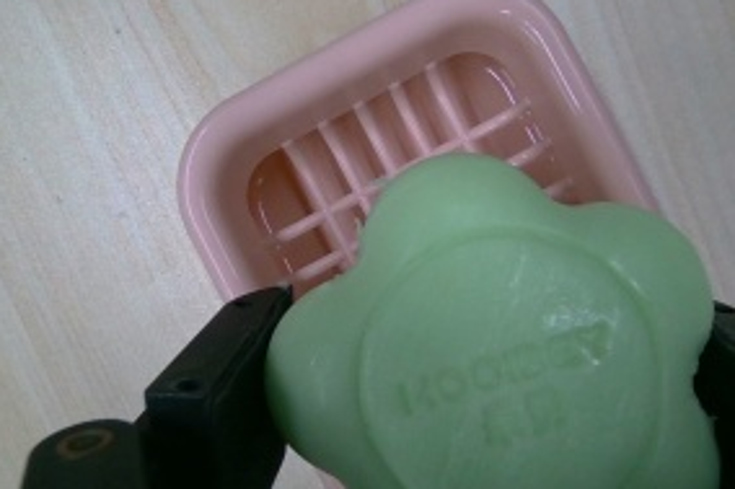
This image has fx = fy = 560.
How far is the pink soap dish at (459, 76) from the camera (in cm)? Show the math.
Actual size ≈ 8.0 cm
Opposite edges: (178, 187), (590, 84)
Size in pixels = √((590 − 178)² + (187 − 84)²) = 425 px
Depth = focal length × actual size / size in pixels = 560 × 8.0 / 425 = 10.5 cm
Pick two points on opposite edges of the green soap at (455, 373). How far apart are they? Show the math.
Actual size ≈ 5.7 cm
Opposite edges: (267, 382), (694, 363)
Size in pixels = √((694 − 267)² + (382 − 363)²) = 427 px
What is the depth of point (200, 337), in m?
0.08
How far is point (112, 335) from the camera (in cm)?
14.5
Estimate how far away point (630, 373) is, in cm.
6.8
